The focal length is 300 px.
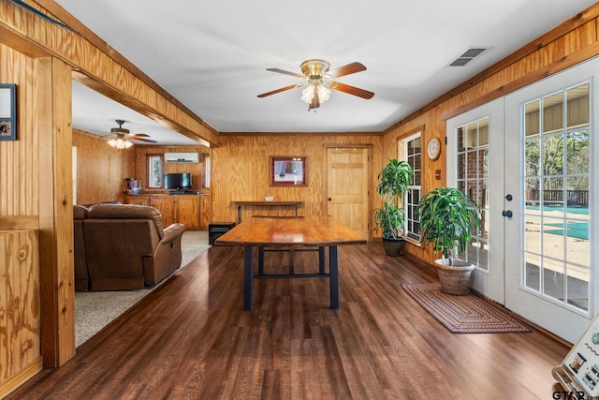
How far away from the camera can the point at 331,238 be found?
2.40 meters

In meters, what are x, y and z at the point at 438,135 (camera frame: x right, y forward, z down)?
(1.89, 4.04, -0.88)

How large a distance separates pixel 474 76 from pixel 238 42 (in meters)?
2.51

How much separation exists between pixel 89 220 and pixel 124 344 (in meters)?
1.51

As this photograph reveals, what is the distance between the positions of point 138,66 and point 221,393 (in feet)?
9.75

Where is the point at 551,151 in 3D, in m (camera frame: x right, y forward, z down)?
(1.97, 2.32, -0.38)

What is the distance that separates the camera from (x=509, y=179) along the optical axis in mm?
2711

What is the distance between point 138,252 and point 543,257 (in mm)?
3796

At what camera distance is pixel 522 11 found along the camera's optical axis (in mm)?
2051

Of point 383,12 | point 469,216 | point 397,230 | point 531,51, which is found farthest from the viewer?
point 397,230

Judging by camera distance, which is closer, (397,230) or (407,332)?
(407,332)

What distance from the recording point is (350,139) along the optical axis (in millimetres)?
6320

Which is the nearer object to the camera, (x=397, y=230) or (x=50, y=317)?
(x=50, y=317)

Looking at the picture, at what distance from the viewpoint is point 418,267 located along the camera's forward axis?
169 inches

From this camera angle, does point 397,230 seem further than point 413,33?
Yes

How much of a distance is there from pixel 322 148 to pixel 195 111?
9.03 feet

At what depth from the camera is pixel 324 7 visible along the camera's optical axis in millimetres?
1994

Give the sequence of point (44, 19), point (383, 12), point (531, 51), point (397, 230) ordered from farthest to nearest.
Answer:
point (397, 230) → point (531, 51) → point (383, 12) → point (44, 19)

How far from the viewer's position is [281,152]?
6359 mm

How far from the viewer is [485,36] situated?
2.38 m

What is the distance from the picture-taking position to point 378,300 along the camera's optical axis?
3.02 metres

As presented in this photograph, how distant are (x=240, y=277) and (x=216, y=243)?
64.5 inches

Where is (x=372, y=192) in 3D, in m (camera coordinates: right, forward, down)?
(1.55, 6.33, -0.16)
